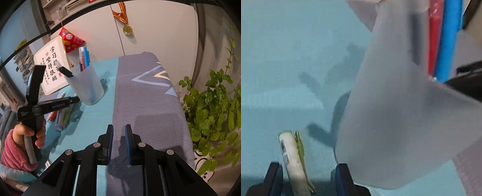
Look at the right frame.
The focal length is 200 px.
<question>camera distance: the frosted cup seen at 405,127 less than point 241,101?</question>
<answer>yes</answer>
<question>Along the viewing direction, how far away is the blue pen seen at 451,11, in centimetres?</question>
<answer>9.5 centimetres</answer>
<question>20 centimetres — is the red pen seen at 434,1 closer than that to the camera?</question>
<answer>yes</answer>
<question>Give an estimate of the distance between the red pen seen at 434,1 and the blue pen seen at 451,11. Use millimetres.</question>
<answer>11 millimetres</answer>
